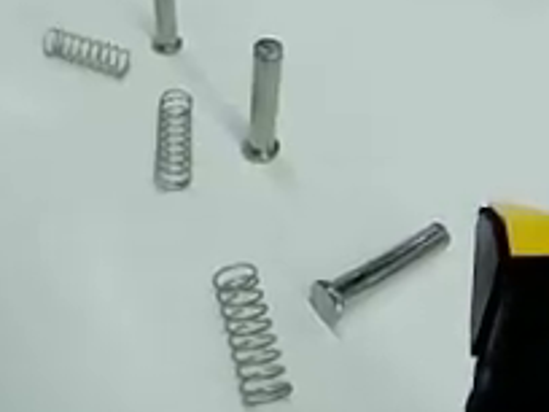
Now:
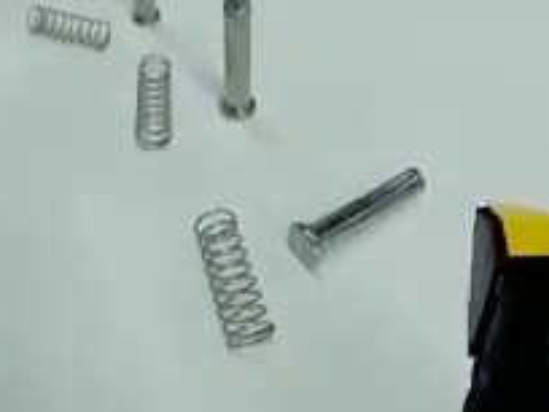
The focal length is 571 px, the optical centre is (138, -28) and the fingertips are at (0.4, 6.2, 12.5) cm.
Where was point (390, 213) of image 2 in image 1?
[413, 269]
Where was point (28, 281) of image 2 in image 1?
[37, 324]
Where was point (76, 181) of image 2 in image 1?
[91, 222]
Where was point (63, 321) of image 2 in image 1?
[73, 369]
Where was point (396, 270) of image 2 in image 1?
[417, 328]
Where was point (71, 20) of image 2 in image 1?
[89, 45]
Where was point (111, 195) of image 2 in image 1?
[127, 239]
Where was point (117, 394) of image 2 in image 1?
out of view
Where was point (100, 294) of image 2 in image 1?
[113, 344]
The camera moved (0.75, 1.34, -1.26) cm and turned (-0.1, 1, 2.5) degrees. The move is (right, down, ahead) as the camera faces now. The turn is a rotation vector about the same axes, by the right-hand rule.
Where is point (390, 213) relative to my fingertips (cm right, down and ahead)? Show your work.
Same point in image 1: (413, 269)
Lens distortion: too large to triangulate
Depth by eye ≈ 18.9 cm
Right of the camera ≈ 9.6 cm
Down from the camera ≈ 9.2 cm
Offset = (right, down, depth) − fingertips = (9.6, 9.2, 18.9) − (0.4, 6.2, 12.5) = (9.2, 3.0, 6.4) cm
Between the fingers? no
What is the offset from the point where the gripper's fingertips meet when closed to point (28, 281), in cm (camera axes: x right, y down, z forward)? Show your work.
Same point in image 1: (37, 324)
Lens distortion: too large to triangulate
Depth by eye ≈ 18.2 cm
Right of the camera ≈ -4.0 cm
Down from the camera ≈ 11.2 cm
Offset = (right, down, depth) − fingertips = (-4.0, 11.2, 18.2) − (0.4, 6.2, 12.5) = (-4.4, 5.0, 5.7) cm
Between the fingers? no
